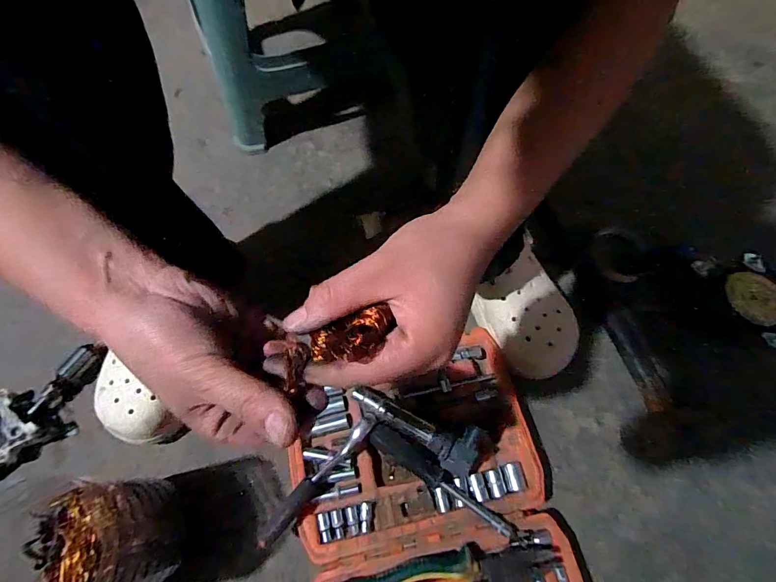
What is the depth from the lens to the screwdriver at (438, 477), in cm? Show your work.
Edges: (371, 431), (531, 539)
Actual size parallel to the image plane ≈ 19.1 cm
Size in pixels = √((531 − 371)² + (539 − 431)²) = 193 px
Focal length ≈ 390 px
Distance = focal length × actual size / size in pixels = 390 × 19.1 / 193 = 38.6 cm
